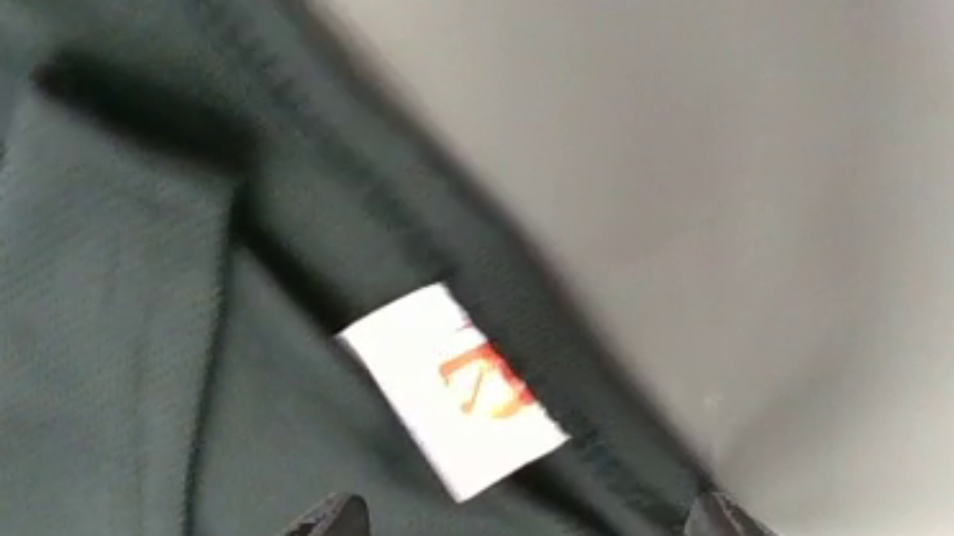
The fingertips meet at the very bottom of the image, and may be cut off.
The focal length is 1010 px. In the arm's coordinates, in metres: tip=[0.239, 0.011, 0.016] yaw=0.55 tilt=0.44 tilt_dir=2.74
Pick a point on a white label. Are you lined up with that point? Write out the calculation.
White label: at (457, 388)
Where the gripper would land: (537, 495)
Offset right in the image ≈ -0.012 m
Offset up in the image ≈ 0.018 m
Image right, in the arm's axes = (cos(yaw), sin(yaw)) = (cos(0.55), sin(0.55)) = (0.853, 0.523)
Image up, in the arm's axes = (-sin(yaw), cos(yaw)) = (-0.523, 0.853)
Move = offset right × image right + offset up × image up = -0.012 × (0.853, 0.523) + 0.018 × (-0.523, 0.853) = (-0.020, 0.009) m
Target = tip + move = (0.239, 0.011) + (-0.020, 0.009) = (0.219, 0.020) m
Length of the move = √((-0.020)² + 0.009²) = 0.022 m
Lined up (within 0.02 m)? 0.022 ≥ 0.02, so no
